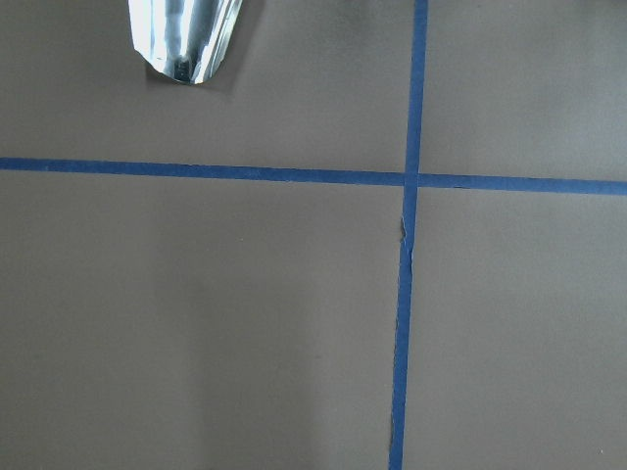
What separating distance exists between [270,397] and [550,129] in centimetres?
29.3

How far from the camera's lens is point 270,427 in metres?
0.351

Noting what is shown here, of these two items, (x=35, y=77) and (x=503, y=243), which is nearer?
(x=503, y=243)

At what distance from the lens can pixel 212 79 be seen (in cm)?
35.3

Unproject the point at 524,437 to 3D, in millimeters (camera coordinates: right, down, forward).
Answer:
(157, 153, 339)

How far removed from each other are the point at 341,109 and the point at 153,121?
14.8 cm

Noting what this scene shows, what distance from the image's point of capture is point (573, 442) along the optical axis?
337 millimetres

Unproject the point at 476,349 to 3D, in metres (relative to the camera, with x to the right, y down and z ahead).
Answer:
(0.122, 0.087, 0.341)

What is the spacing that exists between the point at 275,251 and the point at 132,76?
0.178 meters

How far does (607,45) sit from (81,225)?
1.395 ft

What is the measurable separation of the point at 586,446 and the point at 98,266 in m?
0.398

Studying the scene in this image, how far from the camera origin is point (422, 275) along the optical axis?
0.343 metres

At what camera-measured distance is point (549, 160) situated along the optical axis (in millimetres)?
337

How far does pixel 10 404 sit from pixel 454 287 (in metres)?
0.366

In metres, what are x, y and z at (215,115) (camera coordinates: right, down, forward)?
(-0.078, -0.092, 0.353)

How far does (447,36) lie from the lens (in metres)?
0.341

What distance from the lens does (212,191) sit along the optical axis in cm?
35.4

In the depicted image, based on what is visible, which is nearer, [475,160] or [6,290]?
[475,160]

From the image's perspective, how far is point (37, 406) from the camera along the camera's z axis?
363 mm

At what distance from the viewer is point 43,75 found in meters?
0.362
